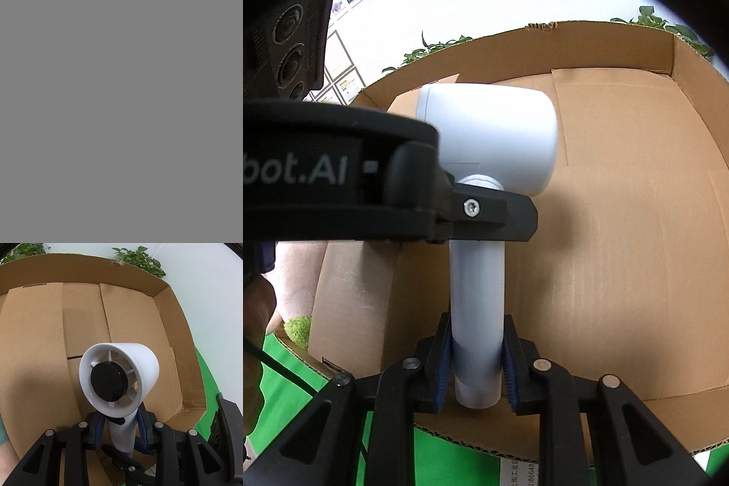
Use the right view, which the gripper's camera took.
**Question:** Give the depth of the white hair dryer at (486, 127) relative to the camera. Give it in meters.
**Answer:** About 0.088 m

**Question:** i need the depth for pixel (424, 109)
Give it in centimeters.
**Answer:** About 8.3 cm

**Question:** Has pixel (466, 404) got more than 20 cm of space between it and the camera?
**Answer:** No

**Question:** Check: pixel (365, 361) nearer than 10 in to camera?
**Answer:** Yes

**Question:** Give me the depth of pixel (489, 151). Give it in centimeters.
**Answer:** About 9.2 cm

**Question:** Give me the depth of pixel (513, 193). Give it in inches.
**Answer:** About 3.9 in

